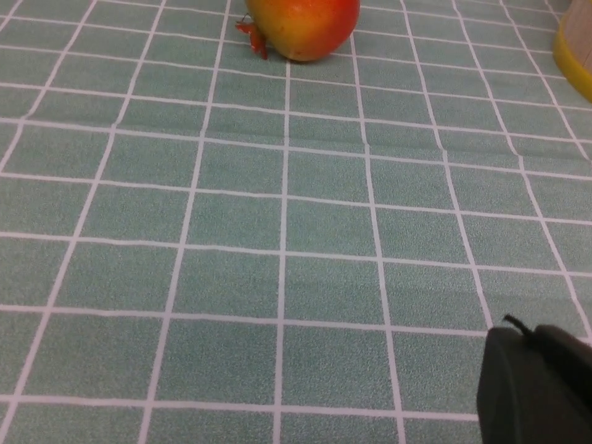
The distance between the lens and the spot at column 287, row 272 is 26 centimeters.
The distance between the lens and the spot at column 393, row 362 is 23 centimeters.
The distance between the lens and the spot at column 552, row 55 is 45 centimeters.
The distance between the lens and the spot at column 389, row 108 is 37 centimeters.
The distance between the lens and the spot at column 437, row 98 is 38 centimeters.
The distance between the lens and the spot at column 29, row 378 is 21 centimeters.
